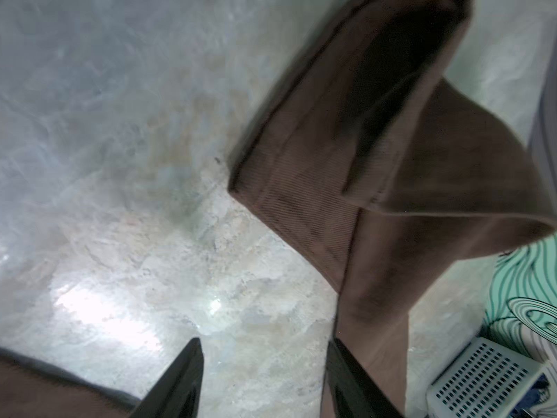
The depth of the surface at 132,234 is 9.4 centimetres.
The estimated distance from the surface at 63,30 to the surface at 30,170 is 4.1 centimetres.
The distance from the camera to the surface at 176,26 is 7.7 centimetres.
